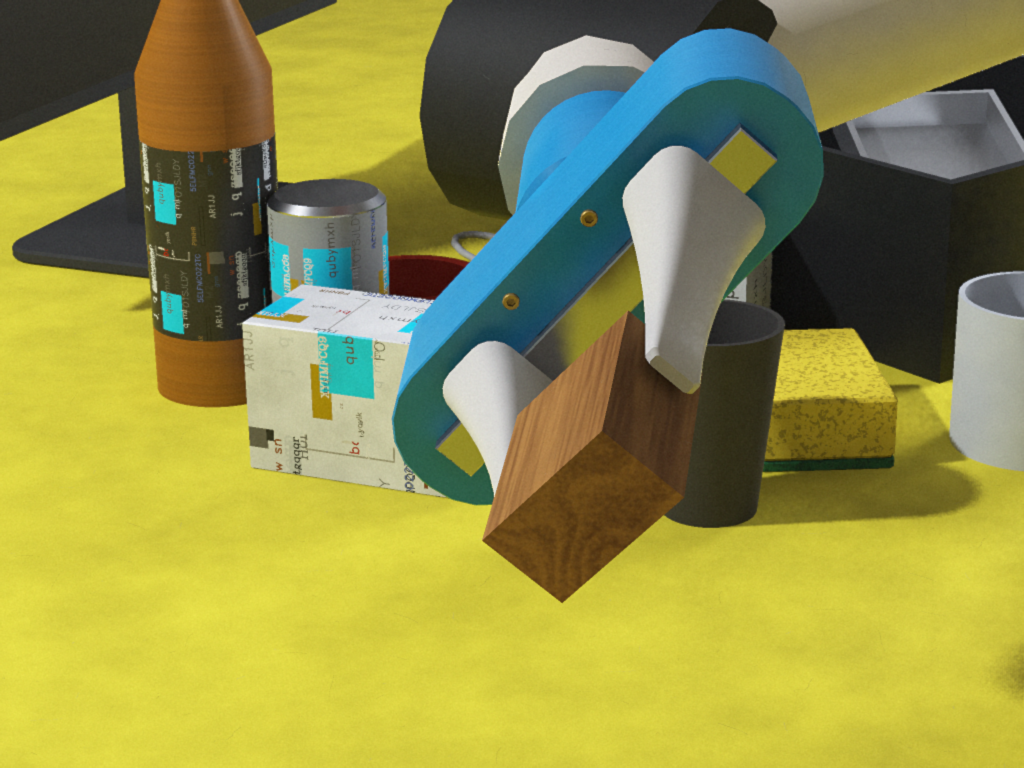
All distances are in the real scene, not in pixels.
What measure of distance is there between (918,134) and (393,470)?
1.794 feet

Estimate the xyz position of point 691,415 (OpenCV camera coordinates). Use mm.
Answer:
(44, 8, 522)

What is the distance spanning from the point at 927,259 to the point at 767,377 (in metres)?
0.234

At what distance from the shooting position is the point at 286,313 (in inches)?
44.06

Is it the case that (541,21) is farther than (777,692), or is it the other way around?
(777,692)

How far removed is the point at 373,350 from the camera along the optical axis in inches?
42.65

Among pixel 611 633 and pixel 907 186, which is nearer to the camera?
pixel 611 633

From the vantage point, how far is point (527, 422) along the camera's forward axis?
544 millimetres

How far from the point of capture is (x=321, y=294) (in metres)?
1.148

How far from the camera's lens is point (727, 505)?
1056 mm

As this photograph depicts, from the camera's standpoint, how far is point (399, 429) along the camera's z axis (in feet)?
2.087

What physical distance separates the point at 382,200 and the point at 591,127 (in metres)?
0.517

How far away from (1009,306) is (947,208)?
72mm

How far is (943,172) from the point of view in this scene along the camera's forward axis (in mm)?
1419

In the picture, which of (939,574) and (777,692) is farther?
(939,574)

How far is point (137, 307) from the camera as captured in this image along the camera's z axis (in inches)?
54.60

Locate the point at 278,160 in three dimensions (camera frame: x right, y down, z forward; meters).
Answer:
(-0.189, -0.181, 1.727)
